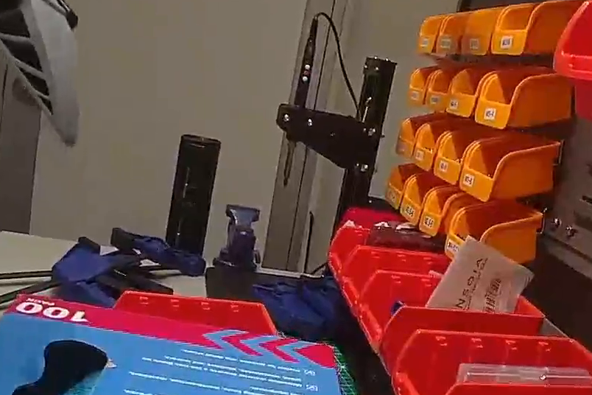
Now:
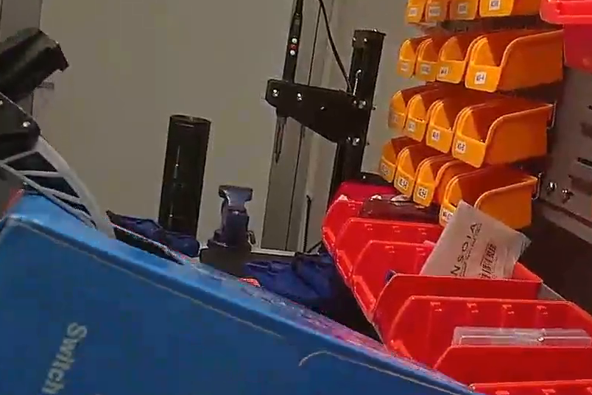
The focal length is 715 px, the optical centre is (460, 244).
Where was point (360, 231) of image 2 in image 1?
[367, 260]
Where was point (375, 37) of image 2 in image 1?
[386, 67]
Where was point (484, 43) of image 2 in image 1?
[494, 80]
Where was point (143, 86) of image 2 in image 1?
[156, 97]
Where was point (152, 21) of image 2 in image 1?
[163, 34]
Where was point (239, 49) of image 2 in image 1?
[251, 64]
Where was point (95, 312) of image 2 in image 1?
moved
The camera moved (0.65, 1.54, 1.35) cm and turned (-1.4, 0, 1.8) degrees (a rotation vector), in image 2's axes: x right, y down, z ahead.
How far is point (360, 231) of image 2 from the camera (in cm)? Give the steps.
Match in image 1: (367, 260)
Lens distortion: small
Corrected for the turn = (367, 260) rotated by (1.4, 0, -1.8) degrees = (367, 245)
Shift in y = 245 - 231 = 14 px
Pixels from centre = 245 - 244 = 1 px
Depth = (focal length * move down - pixels from centre * move ahead) / shift = (715 * 1.54 - 1 * 1.35) / 14 = (1101.1 - 1.35) / 14 = 1099.75 / 14 = 78.6 cm
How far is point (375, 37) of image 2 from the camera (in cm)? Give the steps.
Match in image 1: (386, 67)
Lens distortion: small
Corrected for the turn = (386, 67) rotated by (1.4, 0, -1.8) degrees = (380, 51)
Shift in y = 51 - 37 = 14 px
Pixels from centre = 51 - 244 = -193 px
Depth = (focal length * move down - pixels from centre * move ahead) / shift = (715 * 1.54 - (-193) * 1.35) / 14 = (1101.1 - (-260.55)) / 14 = 1361.65 / 14 = 97.3 cm
